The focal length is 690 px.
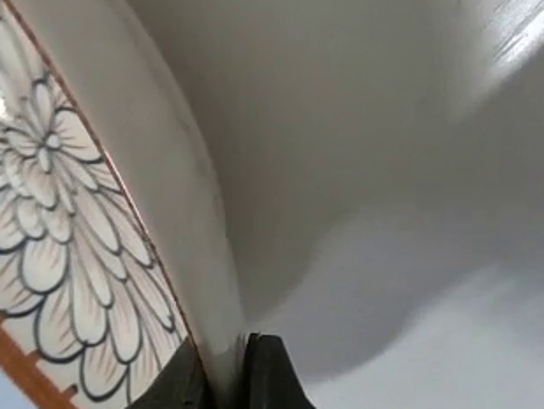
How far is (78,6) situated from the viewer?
0.112m

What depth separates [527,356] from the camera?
0.150 meters

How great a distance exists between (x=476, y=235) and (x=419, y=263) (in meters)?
0.017

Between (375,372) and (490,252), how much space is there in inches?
2.07

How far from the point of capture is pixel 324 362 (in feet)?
0.626

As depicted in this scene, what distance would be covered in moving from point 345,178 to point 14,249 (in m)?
0.129

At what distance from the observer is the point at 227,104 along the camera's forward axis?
170mm

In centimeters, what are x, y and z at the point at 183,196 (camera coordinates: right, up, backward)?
(-1.5, 0.1, -12.1)

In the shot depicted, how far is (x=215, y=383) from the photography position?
4.45 inches

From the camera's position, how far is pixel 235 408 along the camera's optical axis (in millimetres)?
115

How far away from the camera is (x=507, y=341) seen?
15.1cm

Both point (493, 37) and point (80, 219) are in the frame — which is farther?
point (80, 219)

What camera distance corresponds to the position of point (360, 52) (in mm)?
143

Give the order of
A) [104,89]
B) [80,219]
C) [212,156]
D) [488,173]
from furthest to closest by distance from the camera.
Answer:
1. [80,219]
2. [212,156]
3. [488,173]
4. [104,89]

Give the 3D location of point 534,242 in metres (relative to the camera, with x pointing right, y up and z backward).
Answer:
(0.052, -0.008, -0.138)

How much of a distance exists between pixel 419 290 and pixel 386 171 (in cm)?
3.0

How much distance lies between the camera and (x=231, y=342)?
0.128 m

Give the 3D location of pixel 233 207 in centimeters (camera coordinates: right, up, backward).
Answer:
(-1.0, -0.1, -18.6)

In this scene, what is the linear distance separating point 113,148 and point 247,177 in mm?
74

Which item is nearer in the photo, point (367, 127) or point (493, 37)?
point (493, 37)

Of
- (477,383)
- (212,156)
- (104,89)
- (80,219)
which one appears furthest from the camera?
(80,219)

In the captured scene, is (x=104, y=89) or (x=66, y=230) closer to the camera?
(x=104, y=89)

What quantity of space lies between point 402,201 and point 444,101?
26 mm
